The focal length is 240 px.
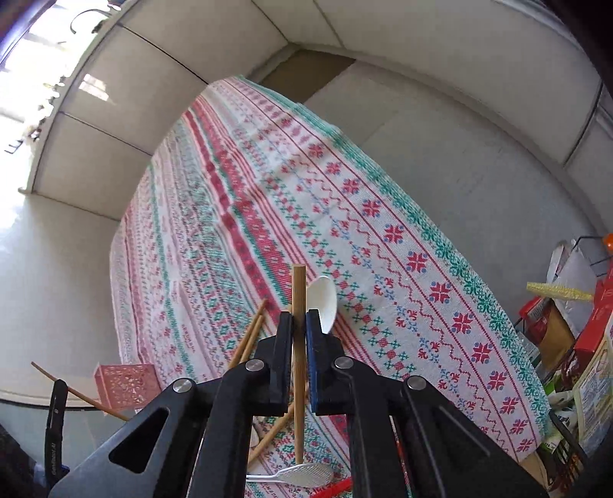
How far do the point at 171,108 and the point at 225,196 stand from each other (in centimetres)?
82.8

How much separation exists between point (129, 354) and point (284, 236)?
43.0cm

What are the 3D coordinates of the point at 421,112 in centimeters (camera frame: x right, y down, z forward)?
(33.3, -39.8, 48.4)

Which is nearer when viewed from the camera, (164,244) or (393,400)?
(393,400)

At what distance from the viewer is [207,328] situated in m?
0.254

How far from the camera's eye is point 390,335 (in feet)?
0.526

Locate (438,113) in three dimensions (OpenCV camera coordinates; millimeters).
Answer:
(373, -390, 458)

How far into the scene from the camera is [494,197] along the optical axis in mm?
371

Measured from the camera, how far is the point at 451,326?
0.449 feet

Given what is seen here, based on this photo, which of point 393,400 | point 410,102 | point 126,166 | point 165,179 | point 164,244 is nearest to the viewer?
point 393,400

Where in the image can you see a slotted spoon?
(303,474)

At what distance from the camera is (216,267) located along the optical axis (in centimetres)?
26.2

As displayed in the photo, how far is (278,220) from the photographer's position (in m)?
0.228

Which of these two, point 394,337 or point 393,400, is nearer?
point 393,400

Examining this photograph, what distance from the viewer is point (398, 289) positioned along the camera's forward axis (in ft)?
0.536

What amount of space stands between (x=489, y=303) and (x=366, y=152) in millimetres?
522

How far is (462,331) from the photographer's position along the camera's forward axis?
132 millimetres

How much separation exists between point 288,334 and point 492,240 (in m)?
0.488

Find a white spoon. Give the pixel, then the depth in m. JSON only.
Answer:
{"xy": [324, 303], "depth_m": 0.180}
